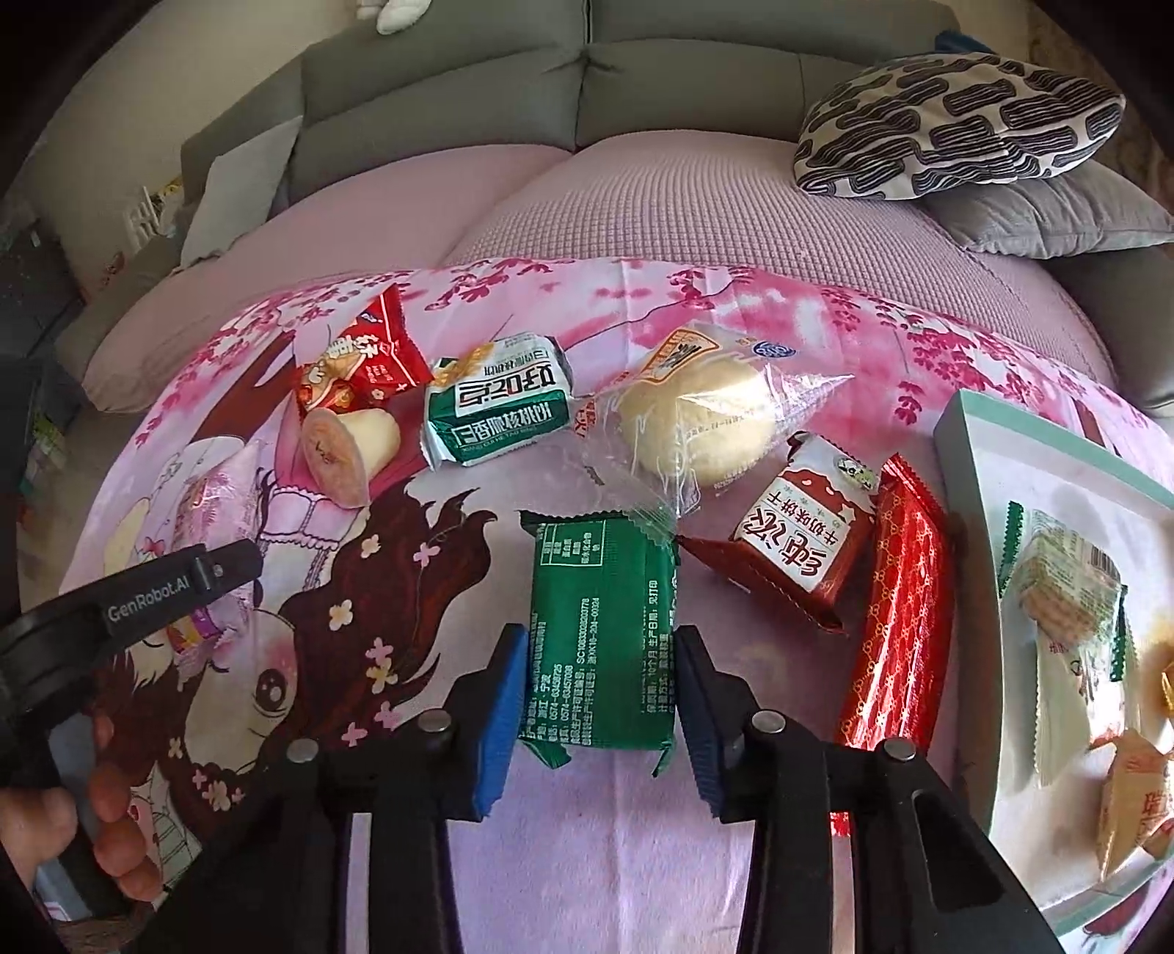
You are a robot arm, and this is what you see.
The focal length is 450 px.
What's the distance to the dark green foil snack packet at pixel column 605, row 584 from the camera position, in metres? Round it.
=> About 0.12 m.
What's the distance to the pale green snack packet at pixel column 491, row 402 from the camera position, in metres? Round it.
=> About 0.17 m.
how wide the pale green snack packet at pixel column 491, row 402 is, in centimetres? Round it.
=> Looks like 6 cm.
